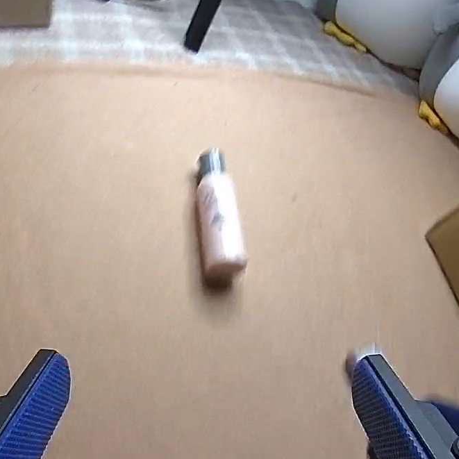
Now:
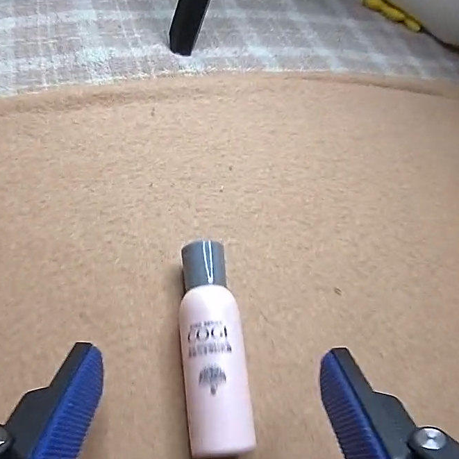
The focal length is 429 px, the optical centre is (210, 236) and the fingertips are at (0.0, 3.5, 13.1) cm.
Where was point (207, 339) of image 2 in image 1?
[216, 201]
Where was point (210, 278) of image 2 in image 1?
[217, 169]
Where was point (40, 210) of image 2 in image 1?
[102, 130]
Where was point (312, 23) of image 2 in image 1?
[282, 41]
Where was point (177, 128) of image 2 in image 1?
[191, 94]
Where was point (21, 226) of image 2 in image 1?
[90, 138]
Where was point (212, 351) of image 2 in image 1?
[219, 207]
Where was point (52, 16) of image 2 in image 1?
[100, 15]
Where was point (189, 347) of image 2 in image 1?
[205, 206]
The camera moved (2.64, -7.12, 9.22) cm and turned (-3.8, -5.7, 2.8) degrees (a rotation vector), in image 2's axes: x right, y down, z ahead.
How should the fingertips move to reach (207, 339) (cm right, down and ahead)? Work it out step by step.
In image 1: (216, 201)
Lens distortion: small
Corrected for the turn = (216, 201) rotated by (3.8, 5.7, -2.8) degrees = (257, 171)
Disparity in y = 171 - 339 = -168 px
Pixels from centre = 171 - 236 = -65 px
Depth = (focal length × move down - pixels from centre × move ahead) / disparity = (429 × (-7.12) - (-65) × 9.22) / (-168) = (-3054.48 - (-599.3)) / (-168) = -2455.18 / (-168) = 14.6 cm
Right of the camera = (x - centre x) × depth / focal length = (207 - 210) × 14.6 / 429 = -0.1 cm
Down from the camera = (y - centre y) × depth / focal length = (339 - 236) × 14.6 / 429 = 3.5 cm
Offset = (right, down, depth) - fingertips = (-0.1, 3.5, 14.6) - (0.0, 3.5, 13.1) = (-0.1, 0.0, 1.5) cm
Would the fingertips close on that exact spot? maybe
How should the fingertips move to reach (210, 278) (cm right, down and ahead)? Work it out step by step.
In image 1: (217, 169)
Lens distortion: small
Corrected for the turn = (217, 169) rotated by (3.8, 5.7, -2.8) degrees = (256, 138)
Disparity in y = 138 - 278 = -140 px
Pixels from centre = 138 - 236 = -98 px
Depth = (focal length × move down - pixels from centre × move ahead) / disparity = (429 × (-7.12) - (-98) × 9.22) / (-140) = (-3054.48 - (-903.56)) / (-140) = -2150.92 / (-140) = 15.4 cm
Right of the camera = (x - centre x) × depth / focal length = (210 - 210) × 15.4 / 429 = 0.0 cm
Down from the camera = (y - centre y) × depth / focal length = (278 - 236) × 15.4 / 429 = 1.5 cm
Offset = (right, down, depth) - fingertips = (0.0, 1.5, 15.4) - (0.0, 3.5, 13.1) = (0.0, -2.0, 2.3) cm
Would the fingertips close on that exact spot? no
